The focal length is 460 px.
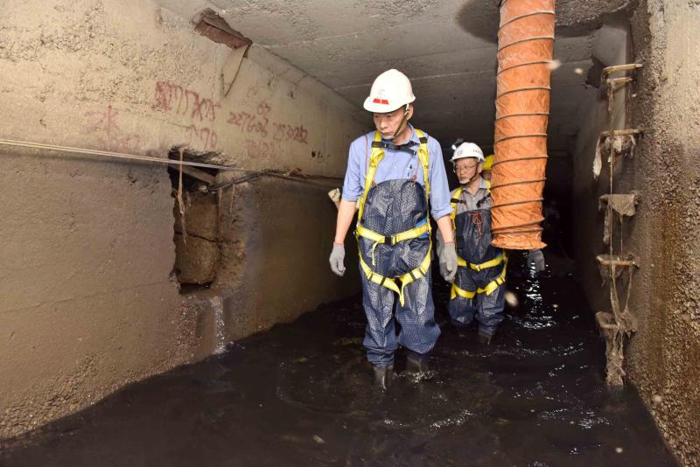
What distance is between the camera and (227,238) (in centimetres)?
379

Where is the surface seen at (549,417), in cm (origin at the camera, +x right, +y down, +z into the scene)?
(111, 102, 259)

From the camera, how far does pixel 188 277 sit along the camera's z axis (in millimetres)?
3771

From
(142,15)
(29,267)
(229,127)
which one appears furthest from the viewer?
(229,127)

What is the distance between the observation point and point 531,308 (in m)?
5.41

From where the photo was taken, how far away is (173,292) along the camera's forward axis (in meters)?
3.17

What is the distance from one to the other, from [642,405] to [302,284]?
3.02 meters

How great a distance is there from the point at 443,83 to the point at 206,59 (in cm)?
255

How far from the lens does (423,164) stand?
2.97 metres

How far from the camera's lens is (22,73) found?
222cm

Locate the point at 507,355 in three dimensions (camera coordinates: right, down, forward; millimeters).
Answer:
(1261, 975, 3713)

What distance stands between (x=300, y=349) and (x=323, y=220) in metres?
1.78

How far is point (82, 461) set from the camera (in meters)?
2.10

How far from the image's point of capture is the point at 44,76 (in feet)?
7.62

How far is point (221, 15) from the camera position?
322 centimetres

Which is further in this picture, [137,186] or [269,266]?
[269,266]

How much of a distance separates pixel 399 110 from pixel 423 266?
1.00m

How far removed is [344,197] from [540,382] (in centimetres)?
180

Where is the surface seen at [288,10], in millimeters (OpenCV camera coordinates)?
(-423, -1529, 3191)

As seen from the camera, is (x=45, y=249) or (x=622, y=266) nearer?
(x=45, y=249)

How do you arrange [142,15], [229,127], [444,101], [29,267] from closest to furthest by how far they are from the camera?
1. [29,267]
2. [142,15]
3. [229,127]
4. [444,101]

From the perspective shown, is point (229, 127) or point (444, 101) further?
point (444, 101)

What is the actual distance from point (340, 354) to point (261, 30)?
255 centimetres
